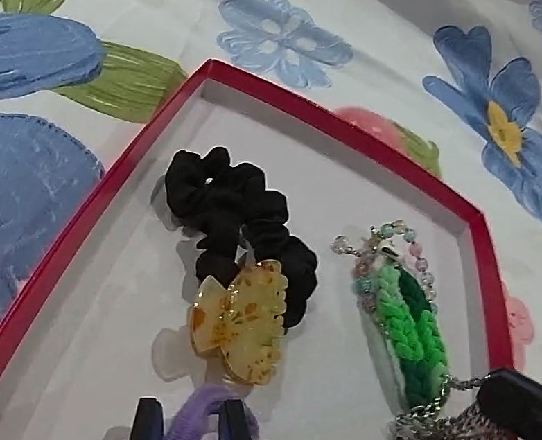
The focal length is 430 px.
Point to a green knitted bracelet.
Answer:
(402, 334)

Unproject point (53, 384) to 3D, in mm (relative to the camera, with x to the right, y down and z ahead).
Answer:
(-68, 51, 115)

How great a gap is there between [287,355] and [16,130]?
15.0 cm

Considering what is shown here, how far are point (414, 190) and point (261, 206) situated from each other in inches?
5.53

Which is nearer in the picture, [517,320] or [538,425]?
[538,425]

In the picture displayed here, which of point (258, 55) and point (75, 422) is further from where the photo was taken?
point (258, 55)

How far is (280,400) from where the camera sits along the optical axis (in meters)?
0.152

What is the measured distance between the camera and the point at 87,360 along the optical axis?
12.6cm

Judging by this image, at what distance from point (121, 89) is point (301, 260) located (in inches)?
5.09

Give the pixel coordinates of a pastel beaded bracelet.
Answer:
(391, 251)

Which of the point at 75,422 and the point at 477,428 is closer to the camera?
the point at 75,422

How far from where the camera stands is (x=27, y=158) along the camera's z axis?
0.154 meters

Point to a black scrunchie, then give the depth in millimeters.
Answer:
(239, 216), 180 millimeters

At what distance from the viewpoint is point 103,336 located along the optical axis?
0.134m

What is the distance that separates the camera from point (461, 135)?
0.385 meters

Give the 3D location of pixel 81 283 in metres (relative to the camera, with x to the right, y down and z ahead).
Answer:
(-0.067, 0.021, 0.140)

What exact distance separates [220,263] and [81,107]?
0.338 ft

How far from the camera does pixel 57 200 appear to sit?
15.2 cm

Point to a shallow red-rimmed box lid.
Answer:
(499, 292)

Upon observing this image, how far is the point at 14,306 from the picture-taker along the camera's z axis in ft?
0.338

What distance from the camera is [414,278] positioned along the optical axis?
0.211 metres
